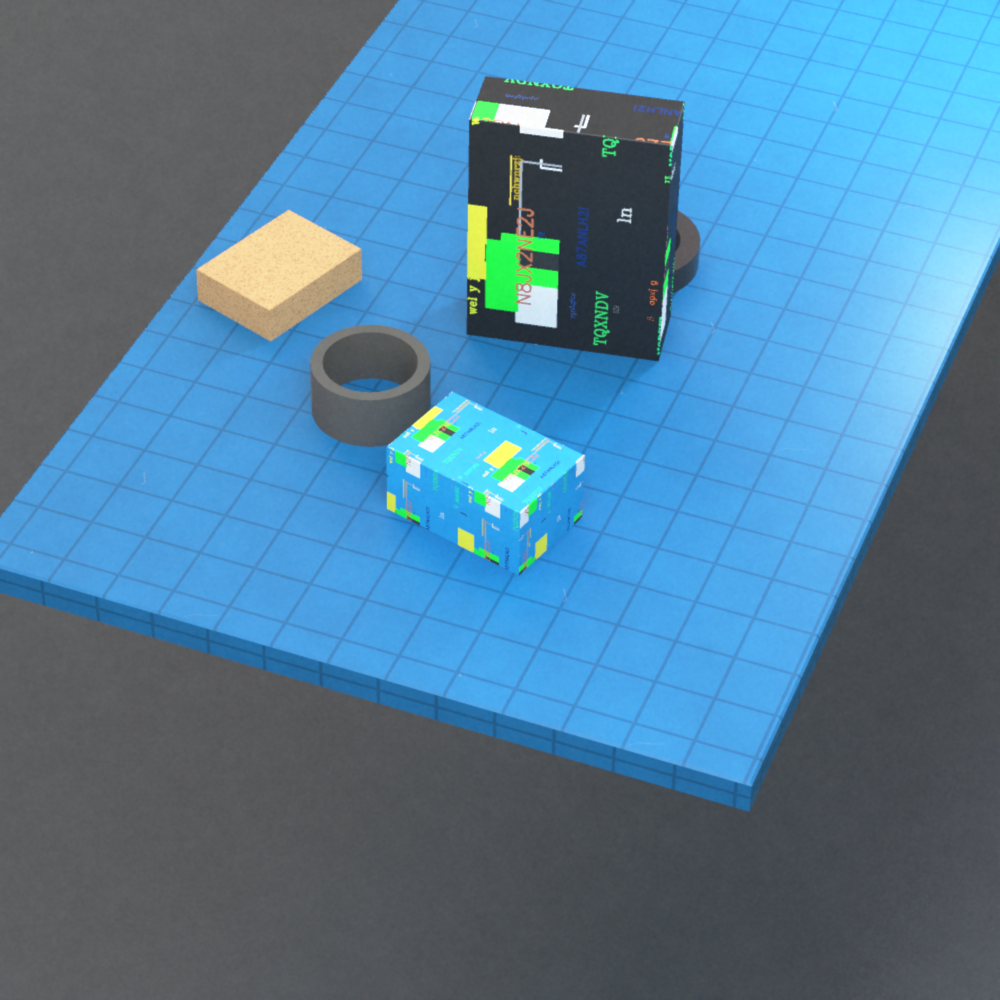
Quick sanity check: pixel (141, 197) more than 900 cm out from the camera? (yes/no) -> No
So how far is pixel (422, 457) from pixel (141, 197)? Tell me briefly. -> Straight-line distance, pixel (422, 457) to pixel (141, 197): 174 cm.
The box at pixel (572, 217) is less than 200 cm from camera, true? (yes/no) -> No
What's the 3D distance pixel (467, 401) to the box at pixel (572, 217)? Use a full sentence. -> In the real scene, pixel (467, 401) and the box at pixel (572, 217) are separated by 18 cm, point to point.
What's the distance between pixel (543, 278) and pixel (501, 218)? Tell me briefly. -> The distance separating pixel (543, 278) and pixel (501, 218) is roughly 6 cm.
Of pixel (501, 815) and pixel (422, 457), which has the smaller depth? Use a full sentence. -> Of pixel (501, 815) and pixel (422, 457), nearest the camera position is pixel (422, 457).
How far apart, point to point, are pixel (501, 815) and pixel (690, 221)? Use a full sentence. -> The vector from pixel (501, 815) to pixel (690, 221) has a length of 81 cm.
